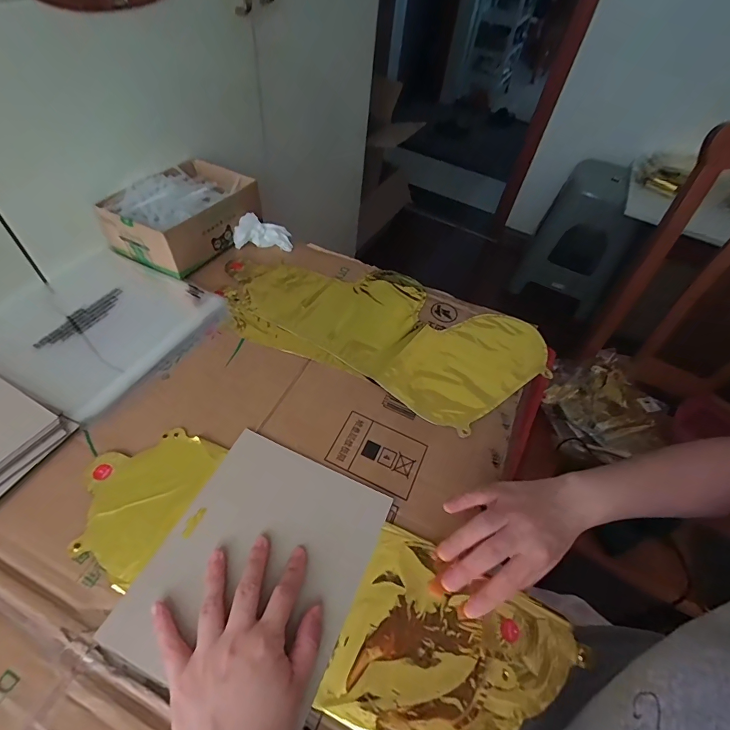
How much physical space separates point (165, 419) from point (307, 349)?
172 millimetres

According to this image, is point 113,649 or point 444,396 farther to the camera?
point 444,396

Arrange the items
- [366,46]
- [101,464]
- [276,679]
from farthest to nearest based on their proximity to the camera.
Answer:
[366,46]
[101,464]
[276,679]

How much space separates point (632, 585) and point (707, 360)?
565 mm

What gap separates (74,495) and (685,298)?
3.642ft

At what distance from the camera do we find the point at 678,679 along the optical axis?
0.782 ft

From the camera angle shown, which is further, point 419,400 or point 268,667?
point 419,400

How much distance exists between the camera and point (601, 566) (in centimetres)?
72.3

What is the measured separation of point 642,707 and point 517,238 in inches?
93.65

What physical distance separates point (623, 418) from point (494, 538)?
2.381 feet

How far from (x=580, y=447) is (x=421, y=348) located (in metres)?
0.545

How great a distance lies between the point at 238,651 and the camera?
264mm

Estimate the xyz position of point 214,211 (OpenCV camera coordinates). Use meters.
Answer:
(-0.208, -0.211, 0.534)

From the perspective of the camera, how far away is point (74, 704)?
264mm

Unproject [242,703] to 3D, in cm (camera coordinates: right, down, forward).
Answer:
(-7.6, 21.1, 24.1)

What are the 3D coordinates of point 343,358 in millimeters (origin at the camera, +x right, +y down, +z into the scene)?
(-26, -8, 471)

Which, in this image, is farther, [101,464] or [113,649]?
[101,464]

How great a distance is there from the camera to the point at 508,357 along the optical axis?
0.512 meters

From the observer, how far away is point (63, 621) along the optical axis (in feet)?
0.955

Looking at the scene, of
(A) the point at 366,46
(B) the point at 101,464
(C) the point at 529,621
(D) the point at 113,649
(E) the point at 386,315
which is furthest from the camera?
(A) the point at 366,46

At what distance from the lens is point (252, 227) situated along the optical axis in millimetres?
584

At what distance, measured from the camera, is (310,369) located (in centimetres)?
45.3

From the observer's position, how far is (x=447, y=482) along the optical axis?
0.394m
